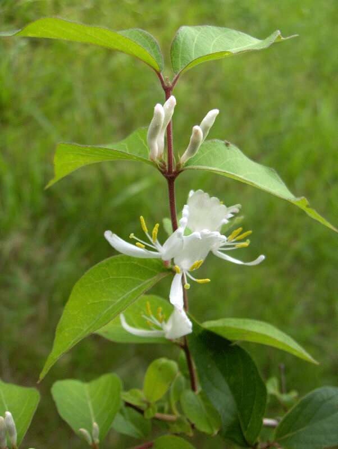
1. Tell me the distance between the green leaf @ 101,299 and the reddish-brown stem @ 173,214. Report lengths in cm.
2.9 cm
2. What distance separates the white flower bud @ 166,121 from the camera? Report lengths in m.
0.202 m
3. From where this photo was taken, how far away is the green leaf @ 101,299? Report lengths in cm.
20.2 cm
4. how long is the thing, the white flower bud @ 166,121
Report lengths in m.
0.016 m
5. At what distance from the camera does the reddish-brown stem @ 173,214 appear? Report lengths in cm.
21.0 cm
